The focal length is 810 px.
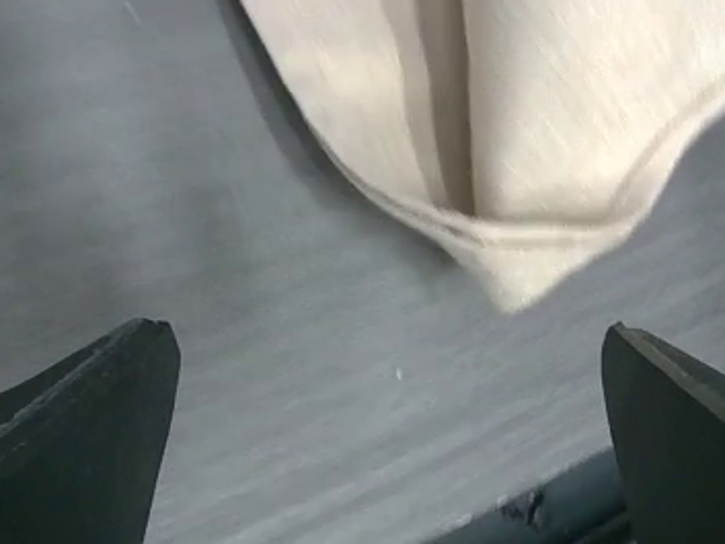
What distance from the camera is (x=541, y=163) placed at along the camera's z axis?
20.8 centimetres

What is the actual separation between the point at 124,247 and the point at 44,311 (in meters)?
0.023

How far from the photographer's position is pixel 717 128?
28.4 cm

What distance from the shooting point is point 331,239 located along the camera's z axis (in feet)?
0.727

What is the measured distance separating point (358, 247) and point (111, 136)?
71 mm

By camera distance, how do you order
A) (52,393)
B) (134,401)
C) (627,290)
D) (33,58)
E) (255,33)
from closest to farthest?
1. (52,393)
2. (134,401)
3. (33,58)
4. (255,33)
5. (627,290)

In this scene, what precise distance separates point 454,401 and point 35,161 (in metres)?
0.137

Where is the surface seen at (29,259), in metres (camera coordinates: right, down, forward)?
(-0.076, -0.003, 0.188)

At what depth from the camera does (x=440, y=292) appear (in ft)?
0.789

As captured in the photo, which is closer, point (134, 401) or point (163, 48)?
point (134, 401)

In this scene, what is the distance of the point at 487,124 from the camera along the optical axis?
0.676 ft

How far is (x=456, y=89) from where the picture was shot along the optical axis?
22.7 centimetres

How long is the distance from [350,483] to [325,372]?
0.036m

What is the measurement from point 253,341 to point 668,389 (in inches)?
4.91

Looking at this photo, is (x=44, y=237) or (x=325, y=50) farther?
(x=325, y=50)

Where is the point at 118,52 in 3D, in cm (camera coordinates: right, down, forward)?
(-5.7, -5.1, 18.9)

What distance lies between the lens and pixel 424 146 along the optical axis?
0.754 ft

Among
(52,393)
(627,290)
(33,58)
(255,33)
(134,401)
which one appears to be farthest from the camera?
(627,290)

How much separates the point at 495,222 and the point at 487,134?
23 millimetres

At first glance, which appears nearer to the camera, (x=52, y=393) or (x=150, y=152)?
(x=52, y=393)

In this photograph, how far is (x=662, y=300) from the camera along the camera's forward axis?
28.4cm

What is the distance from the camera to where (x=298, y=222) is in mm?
216

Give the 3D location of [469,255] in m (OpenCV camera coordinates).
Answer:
(0.028, -0.004, 0.206)
